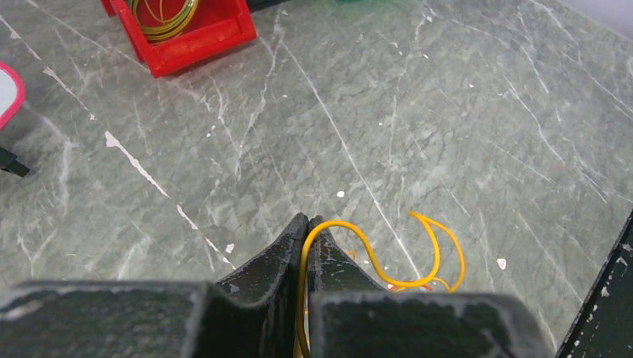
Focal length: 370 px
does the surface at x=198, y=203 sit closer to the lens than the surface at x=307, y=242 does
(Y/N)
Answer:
N
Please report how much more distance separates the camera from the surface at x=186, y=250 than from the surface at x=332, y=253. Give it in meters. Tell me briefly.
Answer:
The surface at x=186, y=250 sits 0.213 metres further back.
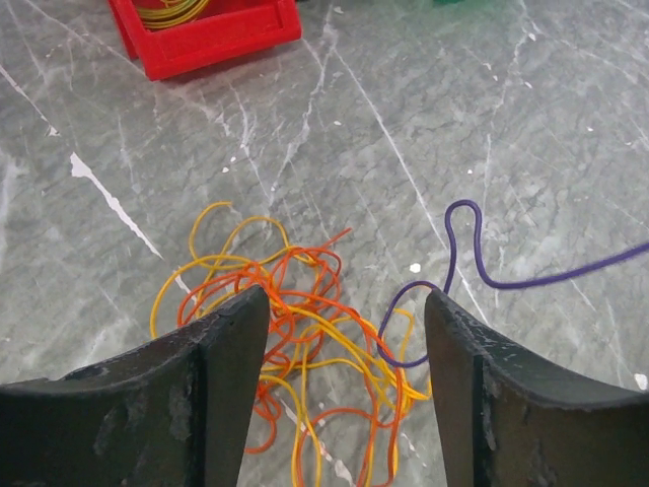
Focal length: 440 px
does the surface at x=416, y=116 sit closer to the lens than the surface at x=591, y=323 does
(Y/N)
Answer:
N
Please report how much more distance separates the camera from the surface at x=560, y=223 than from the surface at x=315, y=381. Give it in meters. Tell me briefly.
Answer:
The surface at x=560, y=223 sits 0.067 metres further back.
